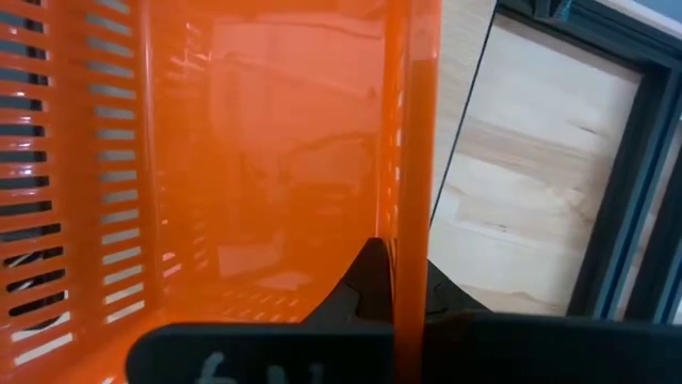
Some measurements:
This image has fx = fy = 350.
how far is the surface at 252,298 from the red-orange basket located at 213,160 in real life
(Unit: centimetres) Answer in JSON.
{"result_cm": 7.6}
In this image, which is closer: the red-orange basket located at 213,160 or the surface at 637,272? Answer in JSON.
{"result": "red-orange basket located at 213,160"}
Give me the depth of the surface at 465,32. (Unit: centimetres) Answer in JSON.
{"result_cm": 20.8}
From where this photo was taken, how far away is the surface at 252,298 in centimetres? Answer in JSON.
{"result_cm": 18.6}
